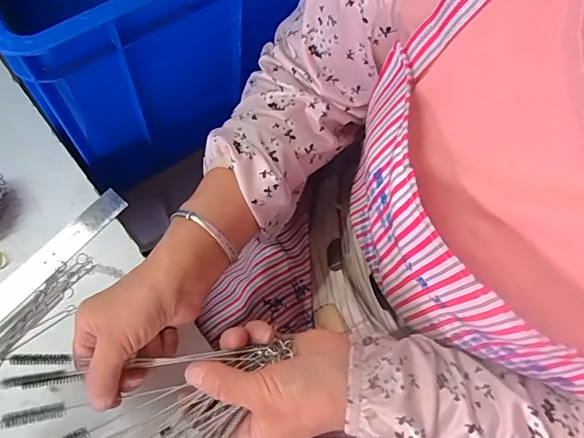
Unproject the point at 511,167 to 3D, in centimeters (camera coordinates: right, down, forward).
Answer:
(9.5, -2.4, 21.7)

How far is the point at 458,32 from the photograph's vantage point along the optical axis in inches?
8.64

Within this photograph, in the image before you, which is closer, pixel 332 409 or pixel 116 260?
pixel 332 409

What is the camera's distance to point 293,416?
0.924 ft

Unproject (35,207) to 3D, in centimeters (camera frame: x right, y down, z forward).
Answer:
(-24.2, -1.0, 39.5)

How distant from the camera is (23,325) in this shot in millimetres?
356

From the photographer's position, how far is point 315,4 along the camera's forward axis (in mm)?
308

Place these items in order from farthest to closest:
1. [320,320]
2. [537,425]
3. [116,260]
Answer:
1. [320,320]
2. [116,260]
3. [537,425]

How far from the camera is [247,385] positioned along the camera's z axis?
291mm

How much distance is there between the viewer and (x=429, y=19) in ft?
0.772

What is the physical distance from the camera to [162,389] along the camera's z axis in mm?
312

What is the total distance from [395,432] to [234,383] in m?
0.097

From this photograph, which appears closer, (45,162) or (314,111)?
(314,111)

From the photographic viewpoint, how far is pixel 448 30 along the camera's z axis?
8.82 inches

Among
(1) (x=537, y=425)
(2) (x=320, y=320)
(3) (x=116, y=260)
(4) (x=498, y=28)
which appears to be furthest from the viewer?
(2) (x=320, y=320)

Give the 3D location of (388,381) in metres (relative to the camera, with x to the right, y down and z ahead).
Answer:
(0.054, 0.094, 0.281)

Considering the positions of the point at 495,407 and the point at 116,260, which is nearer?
the point at 495,407

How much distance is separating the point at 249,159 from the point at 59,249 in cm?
20.1

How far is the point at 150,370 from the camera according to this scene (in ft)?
1.027

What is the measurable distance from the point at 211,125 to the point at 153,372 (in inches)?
11.43

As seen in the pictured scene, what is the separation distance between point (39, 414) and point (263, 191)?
0.226m

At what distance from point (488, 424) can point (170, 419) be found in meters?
0.196

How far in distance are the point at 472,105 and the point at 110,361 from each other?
257 millimetres
